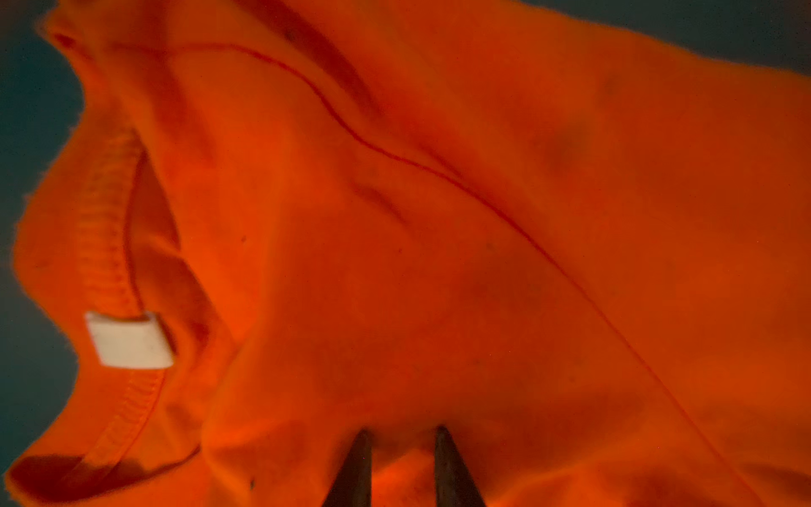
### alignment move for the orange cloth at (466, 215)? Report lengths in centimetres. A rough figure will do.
Right by 2 cm; up by 6 cm

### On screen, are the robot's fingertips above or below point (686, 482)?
Above

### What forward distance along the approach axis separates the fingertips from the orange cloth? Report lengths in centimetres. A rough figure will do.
2 cm

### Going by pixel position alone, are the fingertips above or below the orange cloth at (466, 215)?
Below

